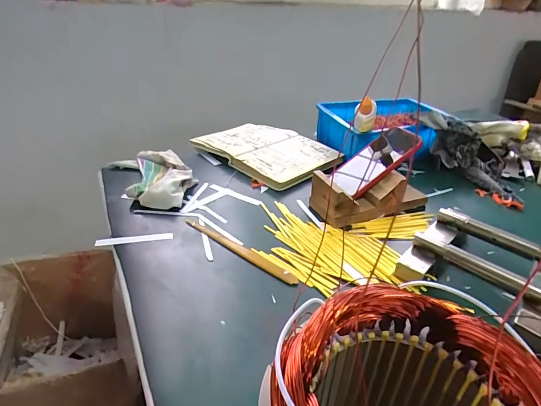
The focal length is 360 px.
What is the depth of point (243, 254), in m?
0.52
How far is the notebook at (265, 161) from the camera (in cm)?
81.6
